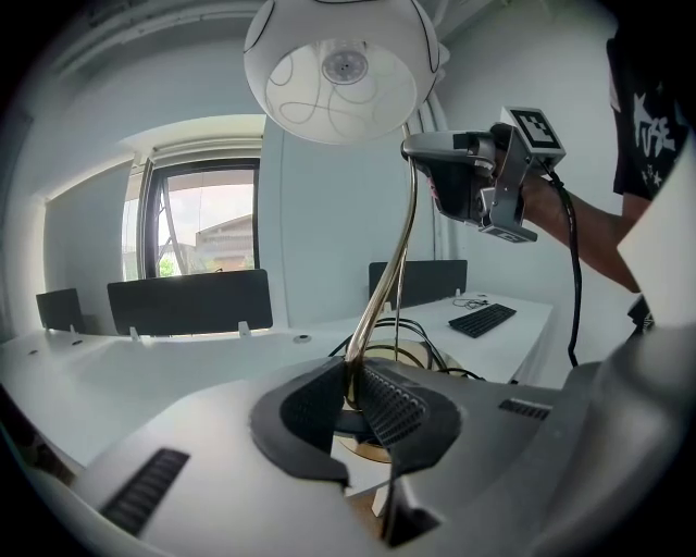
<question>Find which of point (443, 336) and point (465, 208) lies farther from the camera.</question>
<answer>point (443, 336)</answer>
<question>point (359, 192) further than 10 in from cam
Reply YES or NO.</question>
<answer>YES</answer>
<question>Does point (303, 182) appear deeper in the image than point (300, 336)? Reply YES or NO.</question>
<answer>YES</answer>
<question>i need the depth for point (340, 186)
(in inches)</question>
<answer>29.7</answer>
